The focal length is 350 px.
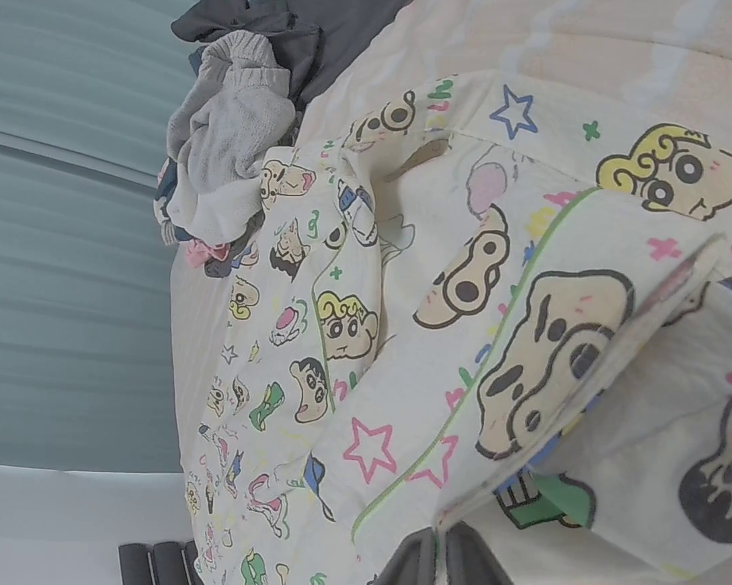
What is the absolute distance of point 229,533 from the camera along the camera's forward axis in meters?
0.27

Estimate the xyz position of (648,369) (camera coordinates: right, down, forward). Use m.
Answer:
(0.059, 0.015, 0.057)

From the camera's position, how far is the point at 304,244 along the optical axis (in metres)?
0.27

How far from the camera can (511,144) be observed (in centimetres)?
14.1

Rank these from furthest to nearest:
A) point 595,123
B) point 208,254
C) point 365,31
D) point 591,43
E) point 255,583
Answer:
point 208,254 → point 365,31 → point 255,583 → point 591,43 → point 595,123

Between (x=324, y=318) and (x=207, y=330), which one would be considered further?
(x=207, y=330)

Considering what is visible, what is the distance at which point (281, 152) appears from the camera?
1.185ft

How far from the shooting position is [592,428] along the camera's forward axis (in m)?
0.06

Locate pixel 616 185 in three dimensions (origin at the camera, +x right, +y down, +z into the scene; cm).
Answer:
(8.2, -3.9, 9.8)

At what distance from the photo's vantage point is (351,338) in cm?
18.0

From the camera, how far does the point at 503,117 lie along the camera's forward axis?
144 mm

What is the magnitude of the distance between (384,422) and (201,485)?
1.513 feet

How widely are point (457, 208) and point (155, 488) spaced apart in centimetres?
238.2

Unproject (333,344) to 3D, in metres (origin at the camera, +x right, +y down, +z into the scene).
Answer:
(-0.018, 0.027, 0.186)

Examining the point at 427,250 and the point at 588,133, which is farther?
the point at 427,250

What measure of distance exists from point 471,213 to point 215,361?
1.428ft

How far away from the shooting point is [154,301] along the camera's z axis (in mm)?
1541

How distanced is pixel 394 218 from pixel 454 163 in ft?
0.16

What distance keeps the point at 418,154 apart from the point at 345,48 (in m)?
0.26

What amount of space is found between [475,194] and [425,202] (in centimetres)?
3.3

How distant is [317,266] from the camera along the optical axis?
22.1 cm

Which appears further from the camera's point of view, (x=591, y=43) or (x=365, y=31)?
(x=365, y=31)

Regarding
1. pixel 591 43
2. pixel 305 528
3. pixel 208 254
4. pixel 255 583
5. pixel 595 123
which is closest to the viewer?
pixel 595 123
